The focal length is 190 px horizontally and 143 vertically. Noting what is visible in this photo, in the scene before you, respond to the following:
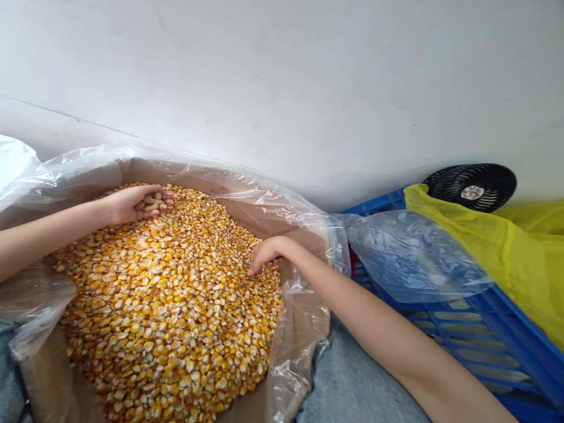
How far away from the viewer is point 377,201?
53.5cm

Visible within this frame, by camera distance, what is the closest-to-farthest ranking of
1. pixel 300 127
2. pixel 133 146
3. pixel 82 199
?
pixel 82 199 → pixel 133 146 → pixel 300 127

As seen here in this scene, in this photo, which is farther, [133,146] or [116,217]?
[133,146]

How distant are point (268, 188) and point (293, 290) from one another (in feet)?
0.836

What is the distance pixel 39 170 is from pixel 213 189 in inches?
11.46

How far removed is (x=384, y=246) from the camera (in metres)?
0.453

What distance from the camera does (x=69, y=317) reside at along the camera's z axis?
0.151m

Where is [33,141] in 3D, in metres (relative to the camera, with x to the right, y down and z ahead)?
(-0.448, -0.179, 0.209)

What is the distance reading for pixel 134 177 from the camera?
261 millimetres

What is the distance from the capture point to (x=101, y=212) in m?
0.169

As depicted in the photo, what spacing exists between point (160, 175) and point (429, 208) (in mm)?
477

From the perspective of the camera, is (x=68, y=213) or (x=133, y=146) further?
(x=133, y=146)

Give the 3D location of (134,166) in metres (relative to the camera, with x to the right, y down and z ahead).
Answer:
(-0.227, -0.098, 0.236)

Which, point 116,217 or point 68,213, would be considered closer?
point 68,213

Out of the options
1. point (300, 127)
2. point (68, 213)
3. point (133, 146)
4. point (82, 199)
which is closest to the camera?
point (68, 213)

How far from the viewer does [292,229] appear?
48.6cm

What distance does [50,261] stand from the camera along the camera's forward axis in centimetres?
15.6

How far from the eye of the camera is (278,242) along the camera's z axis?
323 mm

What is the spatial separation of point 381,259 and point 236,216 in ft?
1.001

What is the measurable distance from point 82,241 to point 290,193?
0.388 m

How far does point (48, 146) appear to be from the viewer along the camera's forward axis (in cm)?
22.8

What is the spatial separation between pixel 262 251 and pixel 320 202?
0.298 m

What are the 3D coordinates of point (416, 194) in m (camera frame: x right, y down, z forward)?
(0.218, -0.041, 0.426)
